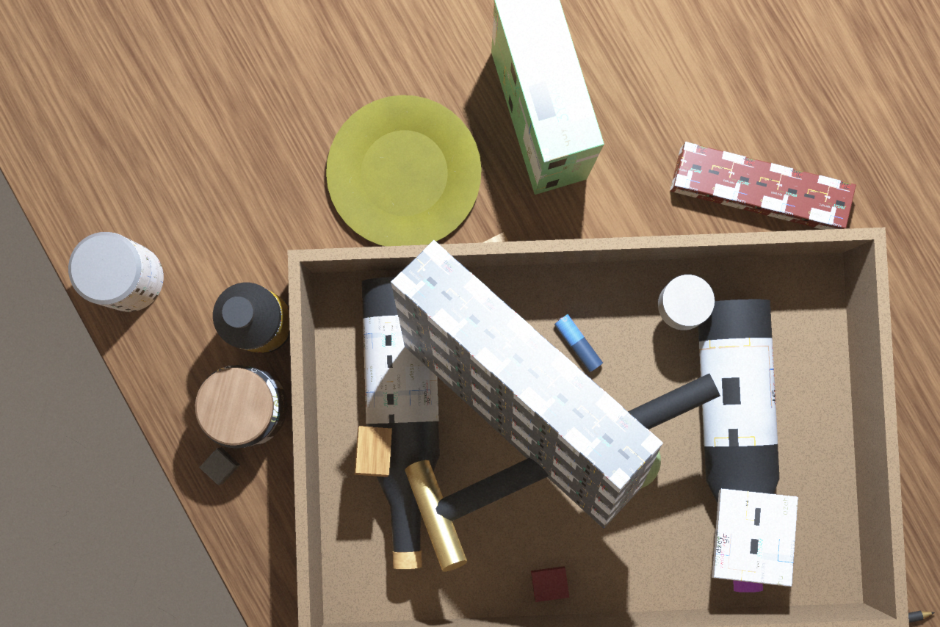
Q1. Estimate the camera's range to the box at pixel (545, 92).
A1. approximately 1.32 m

Q2. what is distance between the cube at pixel (219, 465) and the bottle at pixel (252, 318)
A2. approximately 0.20 m

Q3. From this vantage point, how far off is the cylinder at pixel (686, 302)?
A3. approximately 1.41 m

